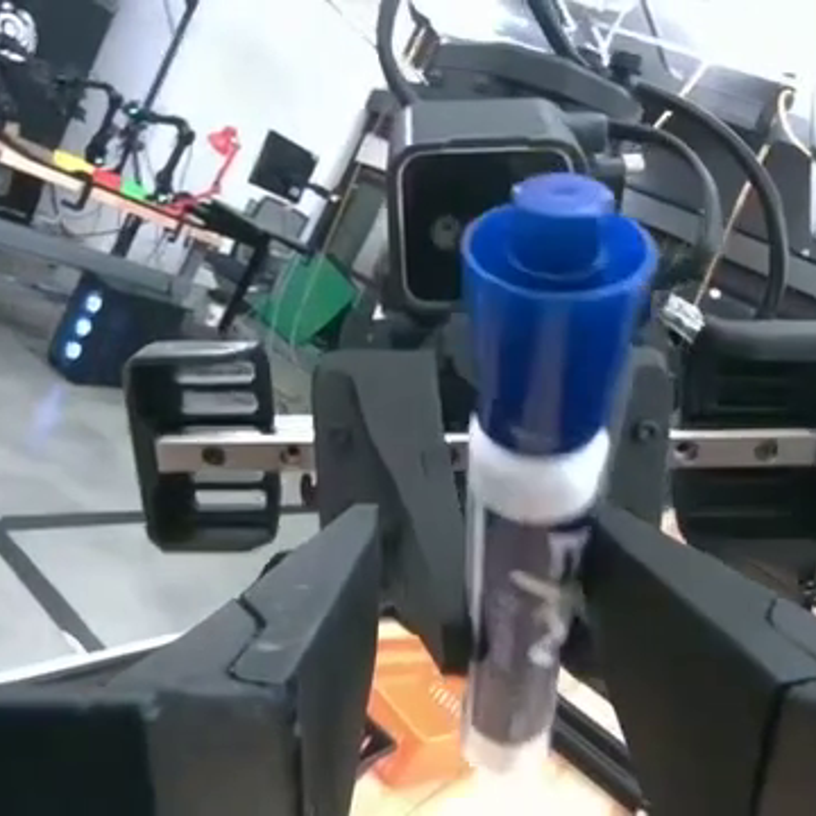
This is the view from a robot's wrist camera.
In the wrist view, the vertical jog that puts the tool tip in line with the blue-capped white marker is 45mm up.
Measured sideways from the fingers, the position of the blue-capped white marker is 3mm right.
